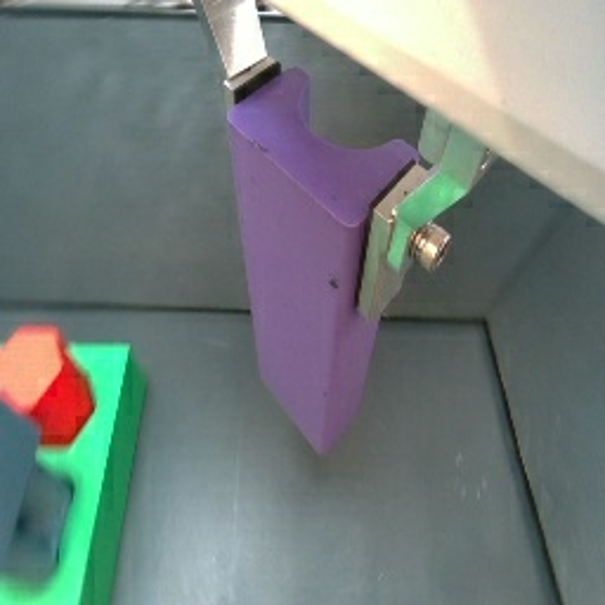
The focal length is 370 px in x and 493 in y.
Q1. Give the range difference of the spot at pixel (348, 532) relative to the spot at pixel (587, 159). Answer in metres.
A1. 0.239 m

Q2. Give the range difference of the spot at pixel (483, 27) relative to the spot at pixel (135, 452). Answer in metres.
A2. -0.260 m

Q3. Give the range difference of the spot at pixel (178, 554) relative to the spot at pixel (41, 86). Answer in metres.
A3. -0.056 m

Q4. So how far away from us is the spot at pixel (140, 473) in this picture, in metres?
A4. 0.315 m

